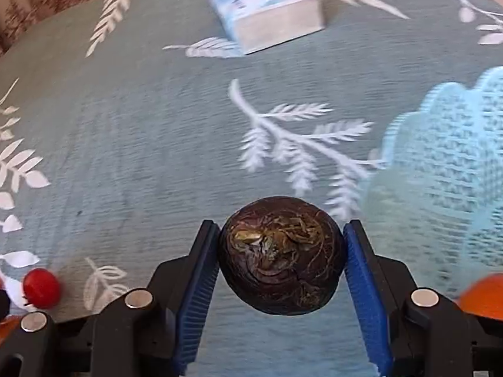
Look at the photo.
Q1. For the tissue box near column 264, row 8 and the dark brown fruit near column 280, row 252, which is farther from the camera? Answer in a sentence.
A1. Given the tissue box near column 264, row 8 and the dark brown fruit near column 280, row 252, the farther one from the lens is the tissue box.

Q2. Grasp planning: width of the dark brown fruit near column 280, row 252? Answer in a sentence.
A2. In reality, the dark brown fruit near column 280, row 252 is 3.9 cm wide.

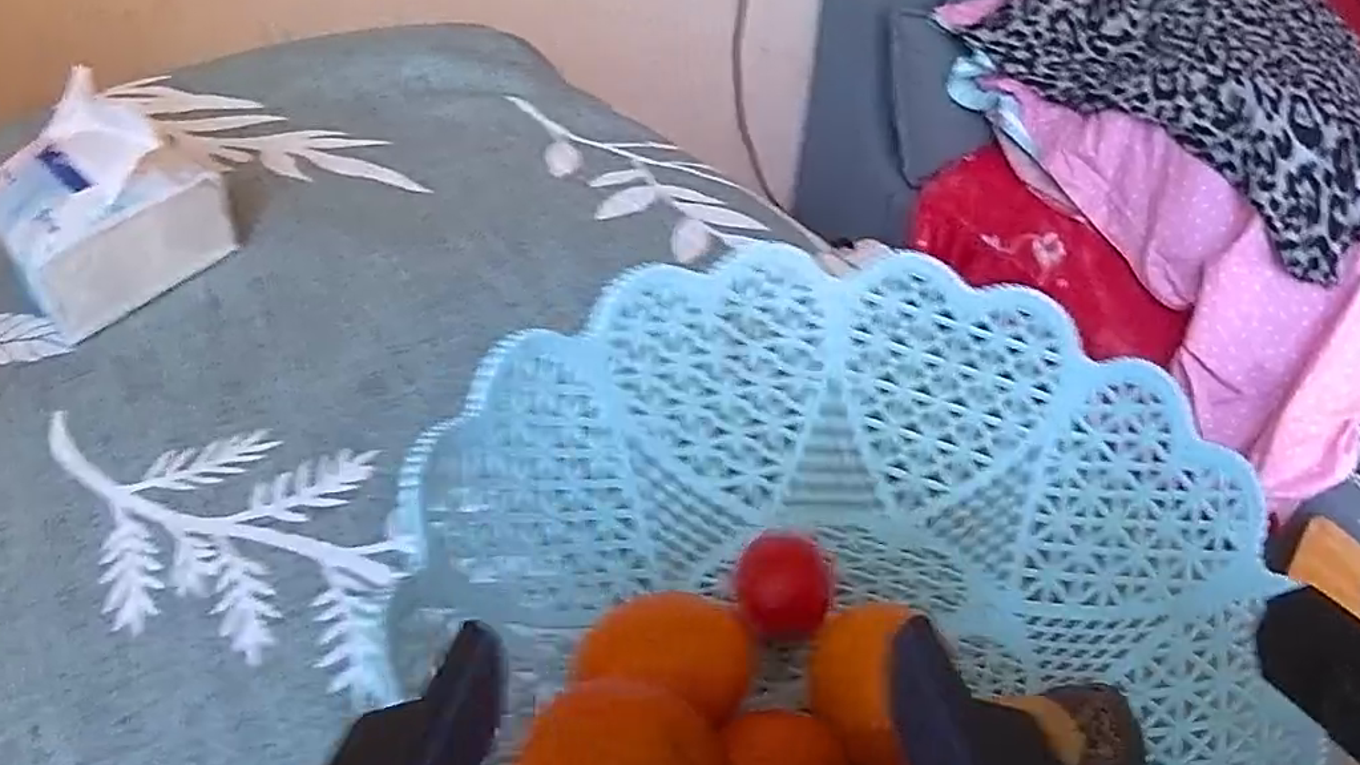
Q3. For the pale blue lattice basket and the small red fruit near column 781, row 582, which is farther from the camera? Answer in a sentence.
A3. Given the pale blue lattice basket and the small red fruit near column 781, row 582, the farther one from the lens is the pale blue lattice basket.

Q4. Grasp planning: width of the small red fruit near column 781, row 582? Answer in a sentence.
A4. In reality, the small red fruit near column 781, row 582 is 2.4 cm wide.

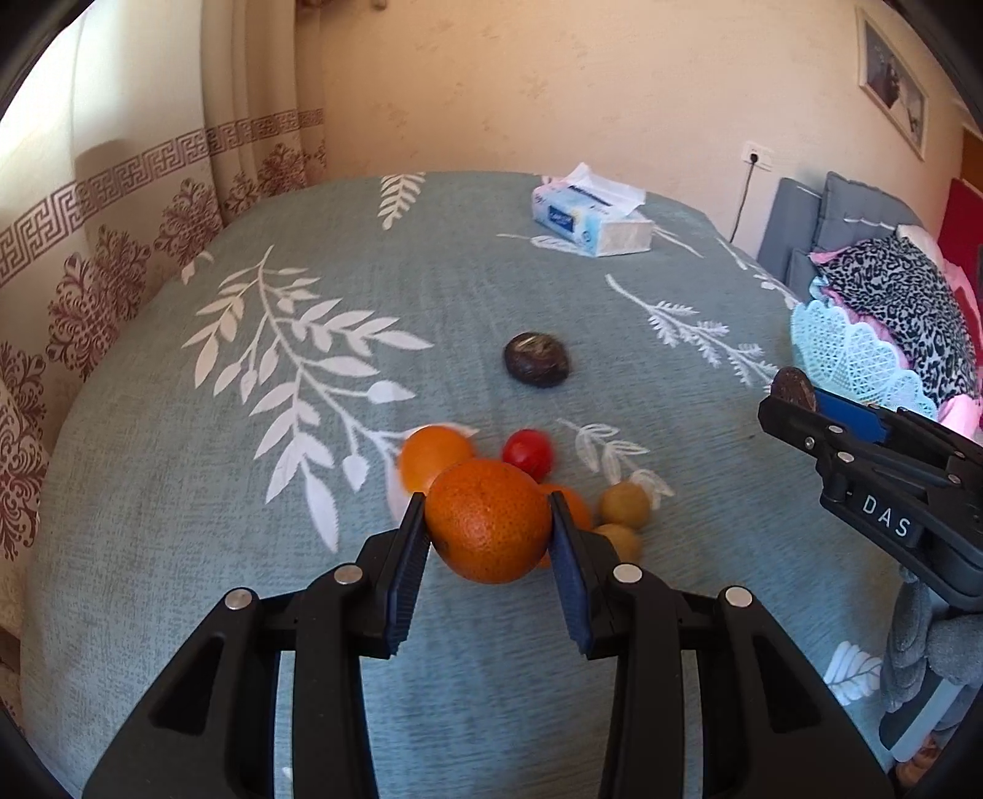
Q5. For the tissue pack and the dark brown round fruit near column 537, row 359, which is farther from the camera? Answer in a sentence.
A5. Given the tissue pack and the dark brown round fruit near column 537, row 359, the farther one from the lens is the tissue pack.

Q6. Grasp planning: width of the orange near column 489, row 522? Answer in a sentence.
A6. In reality, the orange near column 489, row 522 is 3.5 cm wide.

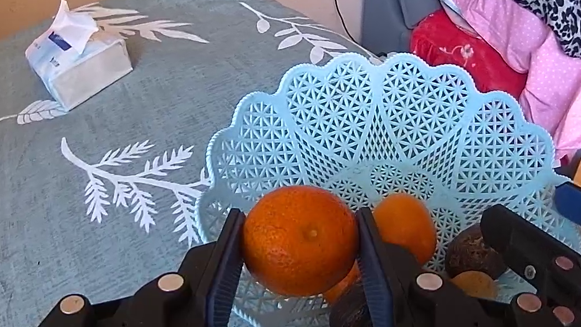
Q7. For the tissue pack near column 76, row 60 and the orange near column 298, row 235, which is farther from the camera? Answer in a sentence.
A7. Given the tissue pack near column 76, row 60 and the orange near column 298, row 235, the farther one from the lens is the tissue pack.

